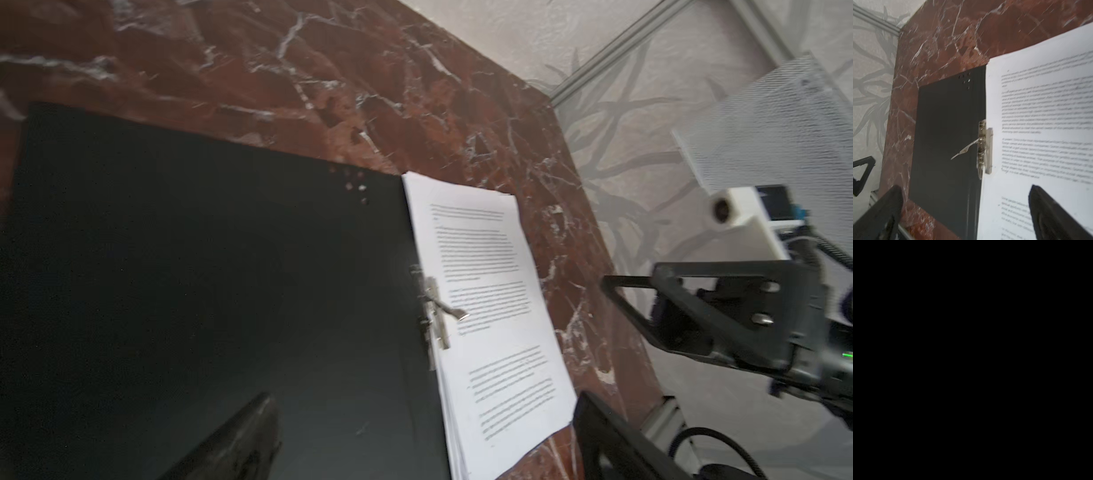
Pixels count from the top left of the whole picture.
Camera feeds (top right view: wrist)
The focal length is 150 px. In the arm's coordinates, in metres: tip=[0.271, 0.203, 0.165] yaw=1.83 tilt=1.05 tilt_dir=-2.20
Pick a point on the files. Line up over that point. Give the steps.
Files: pixel (1069, 109)
Spot straight below the gripper: (1050, 170)
Offset right in the picture ~ 0.032 m
Offset up in the picture ~ 0.069 m
Picture right, in the arm's axes = (cos(yaw), sin(yaw)) = (cos(1.83), sin(1.83)) = (-0.256, 0.967)
Picture up, in the arm's axes = (-sin(yaw), cos(yaw)) = (-0.967, -0.256)
Move = offset right * picture right + offset up * picture up = 0.032 * (-0.256, 0.967) + 0.069 * (-0.967, -0.256) = (-0.075, 0.013) m
Target = tip + move = (0.271, 0.203) + (-0.075, 0.013) = (0.196, 0.216) m
Length of the move = sqrt((-0.075)**2 + 0.013**2) = 0.076 m
Already lined up (within 0.02 m)? 0.076 >= 0.02, so no
